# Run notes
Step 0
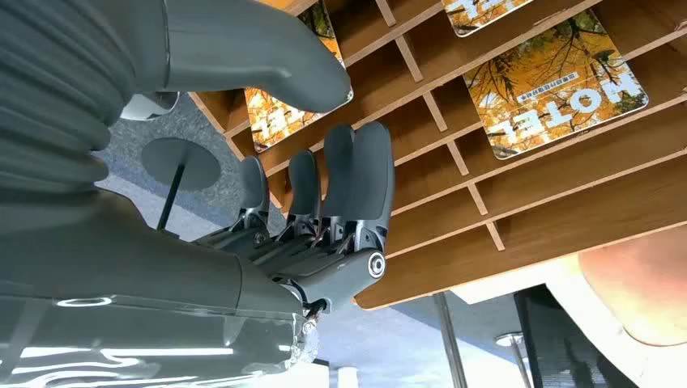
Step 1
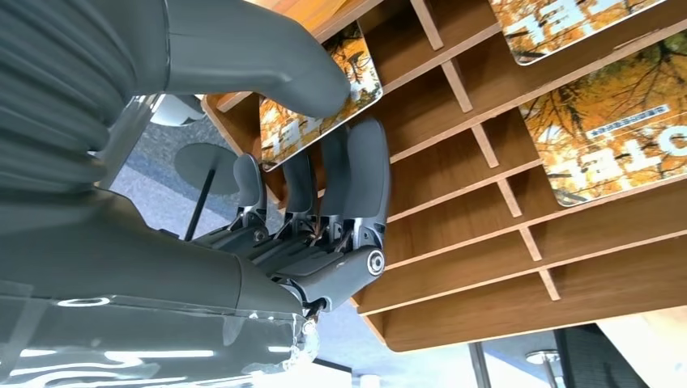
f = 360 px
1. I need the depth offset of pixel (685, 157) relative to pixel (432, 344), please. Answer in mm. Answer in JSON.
{"estimate_mm": -73}
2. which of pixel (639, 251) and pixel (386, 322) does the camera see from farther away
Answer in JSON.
{"estimate": "pixel (386, 322)"}
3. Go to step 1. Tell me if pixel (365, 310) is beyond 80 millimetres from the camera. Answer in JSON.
{"estimate": true}
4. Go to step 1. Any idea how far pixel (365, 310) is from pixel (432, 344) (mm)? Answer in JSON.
{"estimate_mm": 32}
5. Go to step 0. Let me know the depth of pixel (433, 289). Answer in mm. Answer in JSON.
{"estimate_mm": 167}
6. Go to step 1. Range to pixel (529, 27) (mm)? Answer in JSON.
{"estimate_mm": 87}
